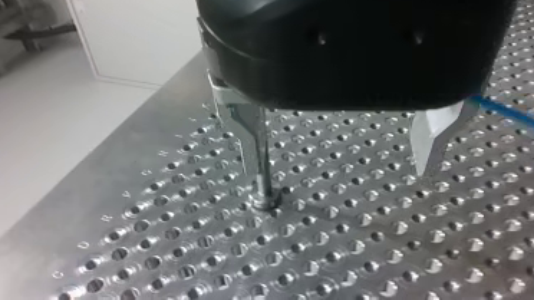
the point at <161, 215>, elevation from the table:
0.0 in
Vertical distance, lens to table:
7.7 in
